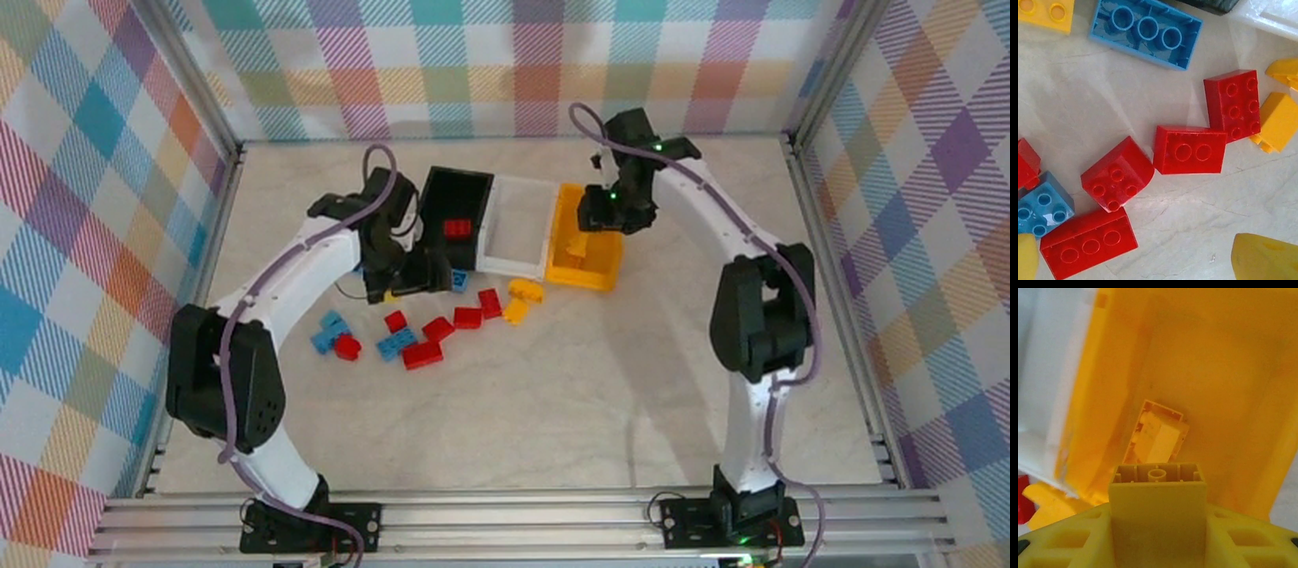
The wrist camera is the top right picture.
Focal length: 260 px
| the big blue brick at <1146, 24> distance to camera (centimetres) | 15.9 |
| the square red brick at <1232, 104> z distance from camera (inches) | 7.6 |
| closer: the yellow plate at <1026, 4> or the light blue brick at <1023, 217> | yellow plate |
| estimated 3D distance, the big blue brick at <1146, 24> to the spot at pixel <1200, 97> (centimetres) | 7.0 |
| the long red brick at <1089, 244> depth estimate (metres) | 0.181 |
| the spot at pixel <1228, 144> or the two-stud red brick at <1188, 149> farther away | spot at pixel <1228, 144> |
